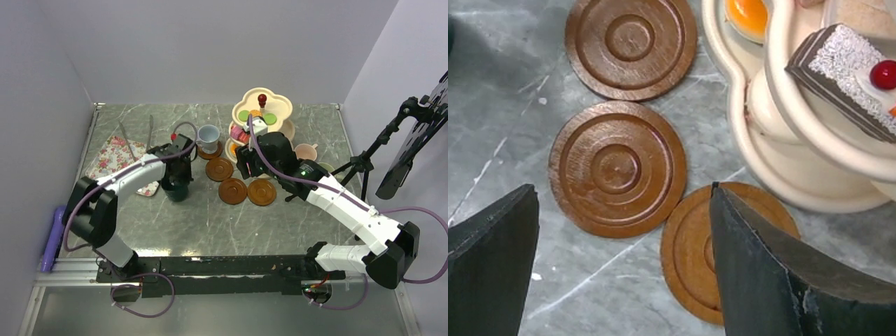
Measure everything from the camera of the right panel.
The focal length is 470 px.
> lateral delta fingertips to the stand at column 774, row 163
11.0 cm right.
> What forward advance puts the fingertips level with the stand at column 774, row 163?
13.9 cm.
